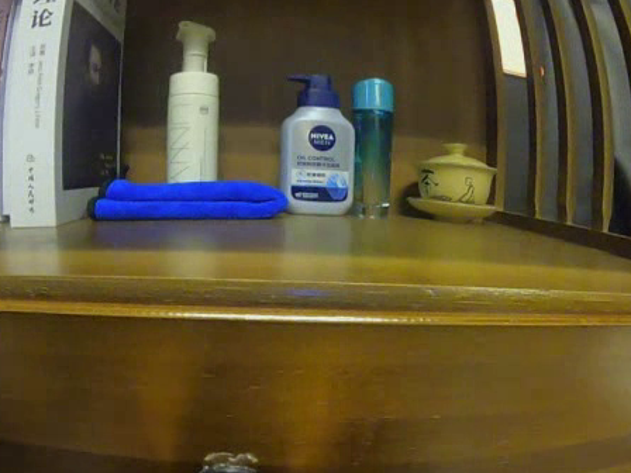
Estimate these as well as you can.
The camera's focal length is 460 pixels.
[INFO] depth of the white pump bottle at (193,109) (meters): 0.363
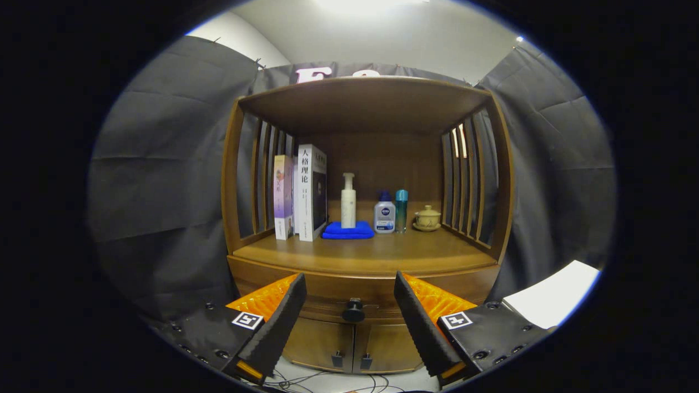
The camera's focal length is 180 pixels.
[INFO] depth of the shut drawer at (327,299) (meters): 0.271
